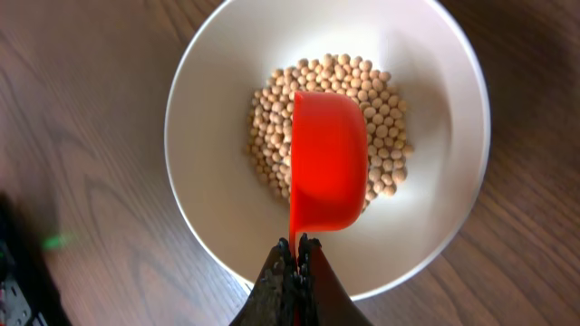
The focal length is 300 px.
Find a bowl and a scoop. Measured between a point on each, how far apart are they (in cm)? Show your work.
Bowl: pixel (252, 40), depth ≈ 18.5 cm
Scoop: pixel (329, 128), depth ≈ 9.9 cm
Gap across the image ≈ 7.4 cm
Depth gap = 18.5 - 9.9 = 8.6 cm
Distance = sqrt(gap across the image^2 + depth gap^2) = sqrt(7.4^2 + 8.6^2) = 11.3 cm
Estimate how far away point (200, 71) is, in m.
0.180
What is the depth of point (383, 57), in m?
0.181
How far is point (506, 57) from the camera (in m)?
0.194
